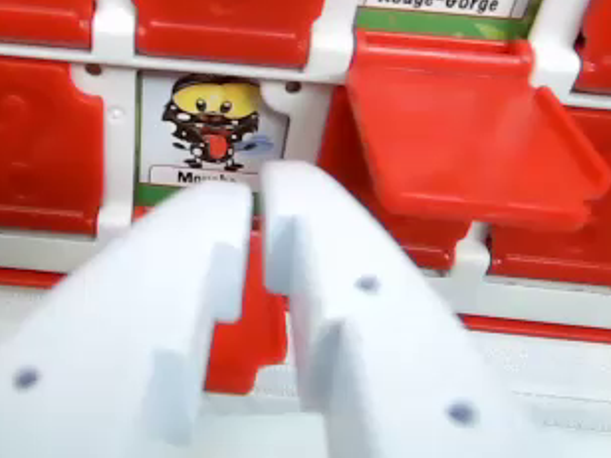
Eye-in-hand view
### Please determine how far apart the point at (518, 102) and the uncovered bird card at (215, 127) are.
4.8 cm

